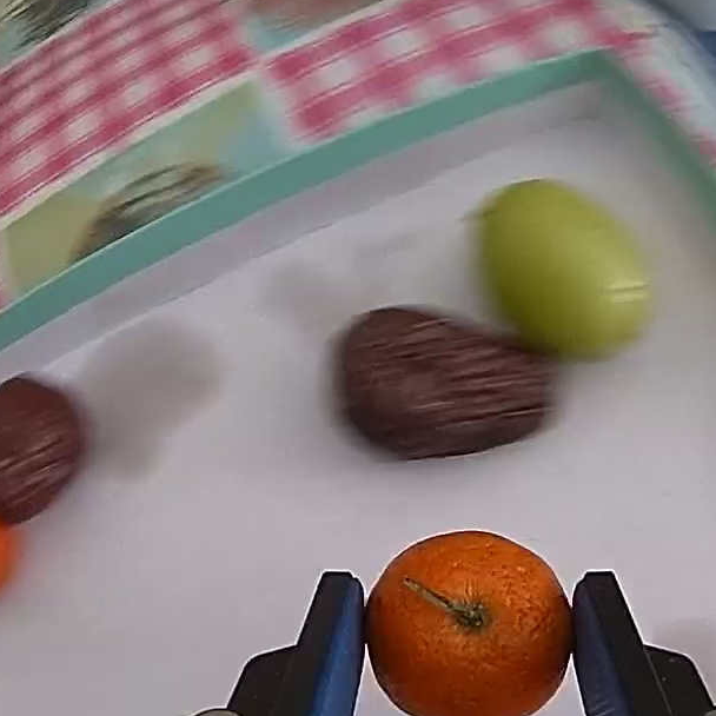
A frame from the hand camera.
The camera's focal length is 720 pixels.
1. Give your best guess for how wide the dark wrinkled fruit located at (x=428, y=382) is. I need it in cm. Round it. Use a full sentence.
Side to side, the width of the dark wrinkled fruit located at (x=428, y=382) is about 3 cm.
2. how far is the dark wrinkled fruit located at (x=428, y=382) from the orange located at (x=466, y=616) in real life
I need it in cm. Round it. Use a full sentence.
Going straight from the orange located at (x=466, y=616) to the dark wrinkled fruit located at (x=428, y=382) covers 7 cm.
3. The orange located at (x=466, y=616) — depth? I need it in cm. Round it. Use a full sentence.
The orange located at (x=466, y=616) is at a depth of 10 cm.
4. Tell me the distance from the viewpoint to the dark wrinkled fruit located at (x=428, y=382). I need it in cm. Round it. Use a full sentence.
Seen from the camera, the dark wrinkled fruit located at (x=428, y=382) lies at a depth of 16 cm.
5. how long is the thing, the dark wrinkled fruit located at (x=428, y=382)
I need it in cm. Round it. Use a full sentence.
The estimated length of the dark wrinkled fruit located at (x=428, y=382) is 5 cm.
